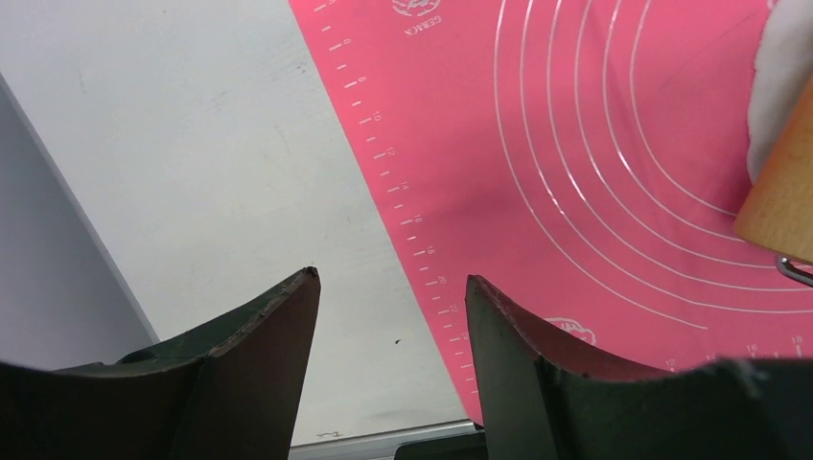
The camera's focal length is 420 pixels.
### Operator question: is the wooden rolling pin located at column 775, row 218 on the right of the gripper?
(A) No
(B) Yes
B

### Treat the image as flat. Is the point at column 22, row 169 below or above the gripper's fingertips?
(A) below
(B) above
B

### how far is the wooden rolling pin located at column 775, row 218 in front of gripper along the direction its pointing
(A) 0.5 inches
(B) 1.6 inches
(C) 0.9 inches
C

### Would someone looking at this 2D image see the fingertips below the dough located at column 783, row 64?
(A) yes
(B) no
A

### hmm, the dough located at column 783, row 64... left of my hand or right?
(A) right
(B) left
A

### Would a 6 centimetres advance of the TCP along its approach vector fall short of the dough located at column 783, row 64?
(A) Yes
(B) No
A

